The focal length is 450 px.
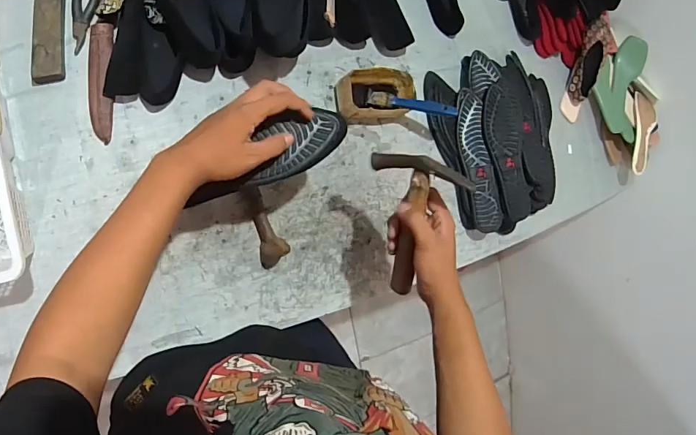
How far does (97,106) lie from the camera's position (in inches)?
23.31

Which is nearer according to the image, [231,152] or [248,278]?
[231,152]

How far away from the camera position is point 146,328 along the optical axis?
2.063 feet

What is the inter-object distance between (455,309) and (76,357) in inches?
15.81

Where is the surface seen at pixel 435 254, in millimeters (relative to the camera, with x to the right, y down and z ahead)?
(103, 41, 516)

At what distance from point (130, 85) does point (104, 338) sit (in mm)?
426

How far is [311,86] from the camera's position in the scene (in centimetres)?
74.6

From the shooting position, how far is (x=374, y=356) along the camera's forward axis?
62.26 inches

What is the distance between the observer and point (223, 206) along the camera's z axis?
67.8 cm

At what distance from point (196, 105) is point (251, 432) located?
522mm

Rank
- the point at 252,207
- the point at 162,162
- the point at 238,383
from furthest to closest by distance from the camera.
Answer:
the point at 252,207
the point at 162,162
the point at 238,383

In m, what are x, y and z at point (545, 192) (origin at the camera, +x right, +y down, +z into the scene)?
(0.429, -0.055, 0.898)

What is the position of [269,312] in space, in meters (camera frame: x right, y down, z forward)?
(-0.121, 0.150, 0.697)

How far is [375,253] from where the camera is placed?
2.572ft

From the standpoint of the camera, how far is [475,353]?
1.617 feet

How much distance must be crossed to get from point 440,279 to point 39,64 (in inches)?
25.31

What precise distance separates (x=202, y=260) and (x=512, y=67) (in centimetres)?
71.6

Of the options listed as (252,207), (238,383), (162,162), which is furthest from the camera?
(252,207)

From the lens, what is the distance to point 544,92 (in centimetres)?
95.7

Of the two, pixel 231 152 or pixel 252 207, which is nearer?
pixel 231 152

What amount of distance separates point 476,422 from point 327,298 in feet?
1.17

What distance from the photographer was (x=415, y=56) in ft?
2.71

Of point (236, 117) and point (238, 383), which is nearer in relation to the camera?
point (238, 383)
